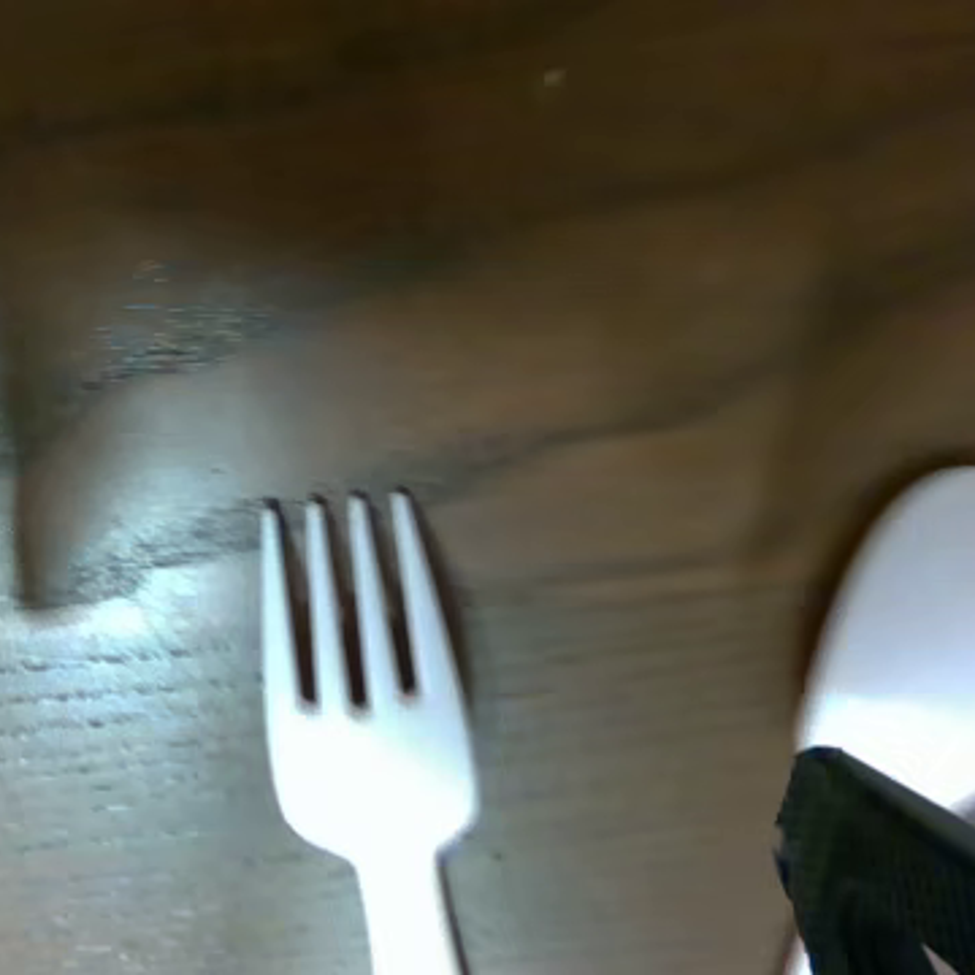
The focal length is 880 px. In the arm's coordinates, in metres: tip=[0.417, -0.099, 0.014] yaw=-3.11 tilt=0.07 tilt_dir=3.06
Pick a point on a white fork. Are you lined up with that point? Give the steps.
White fork: at (375, 762)
Where the gripper would land: (352, 692)
Gap right in the image ≈ 0.004 m
Gap up in the image ≈ -0.010 m
Image right, in the arm's axes = (cos(yaw), sin(yaw)) = (cos(-3.11), sin(-3.11)) = (-1.000, -0.032)
Image up, in the arm's axes = (-sin(yaw), cos(yaw)) = (0.032, -1.000)
Move = gap right × image right + gap up × image up = 0.004 × (-1.000, -0.032) + (-0.010) × (0.032, -1.000) = (-0.004, 0.010) m
Goal = tip + move = (0.417, -0.099) + (-0.004, 0.010) = (0.413, -0.089) m
Length of the move = √((-0.004)² + 0.010²) = 0.011 m
Lined up (within 0.02 m)? 0.011 < 0.02, so yes
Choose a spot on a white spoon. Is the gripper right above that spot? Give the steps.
White spoon: at (951, 673)
Where the gripper would land: (352, 692)
Gap right in the image ≈ 0.080 m
Gap up in the image ≈ 0.000 m
Image right, in the arm's axes = (cos(yaw), sin(yaw)) = (cos(-3.11), sin(-3.11)) = (-1.000, -0.032)
Image up, in the arm's axes = (-sin(yaw), cos(yaw)) = (0.032, -1.000)
Move = gap right × image right + gap up × image up = 0.080 × (-1.000, -0.032) + 0.000 × (0.032, -1.000) = (-0.080, -0.003) m
Goal = tip + move = (0.417, -0.099) + (-0.080, -0.003) = (0.337, -0.102) m
Length of the move = √((-0.080)² + (-0.003)²) = 0.080 m
Lined up (within 0.02 m)? 0.080 ≥ 0.02, so no
